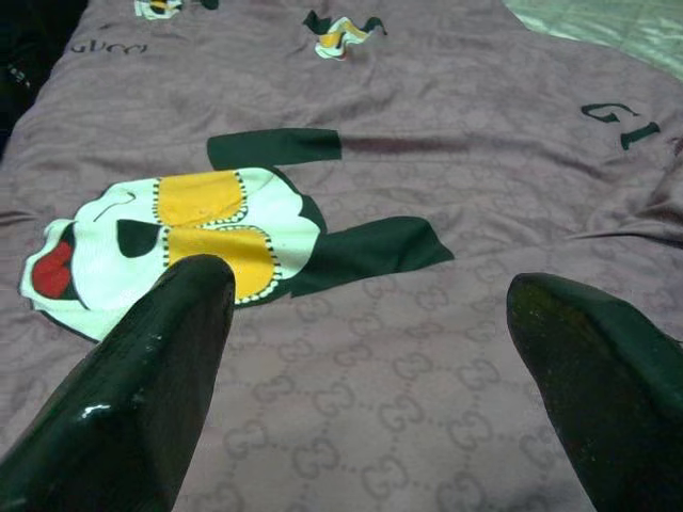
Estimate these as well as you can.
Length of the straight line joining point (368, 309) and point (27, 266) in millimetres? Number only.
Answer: 221
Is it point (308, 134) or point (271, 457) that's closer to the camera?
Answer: point (271, 457)
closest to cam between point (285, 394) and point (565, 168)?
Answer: point (285, 394)
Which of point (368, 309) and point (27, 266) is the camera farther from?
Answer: point (27, 266)
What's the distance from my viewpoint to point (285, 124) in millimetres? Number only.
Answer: 386
